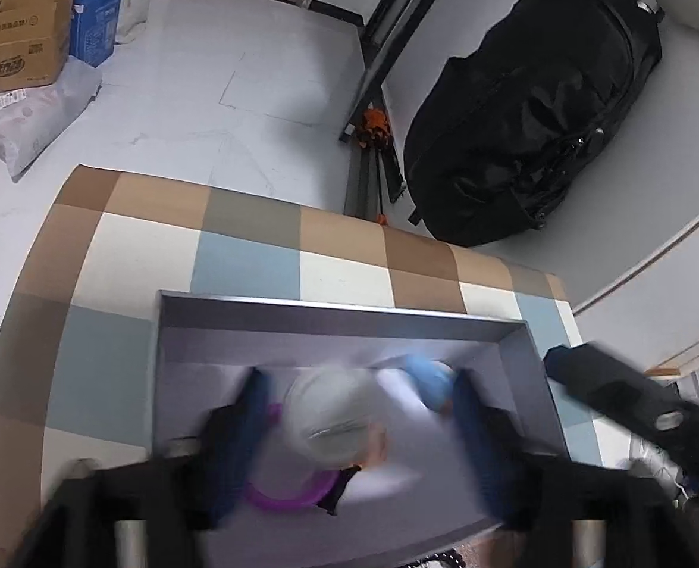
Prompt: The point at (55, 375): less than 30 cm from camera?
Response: Yes.

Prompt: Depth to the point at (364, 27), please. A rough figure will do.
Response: 185 cm.

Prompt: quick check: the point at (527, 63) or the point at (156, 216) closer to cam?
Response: The point at (156, 216).

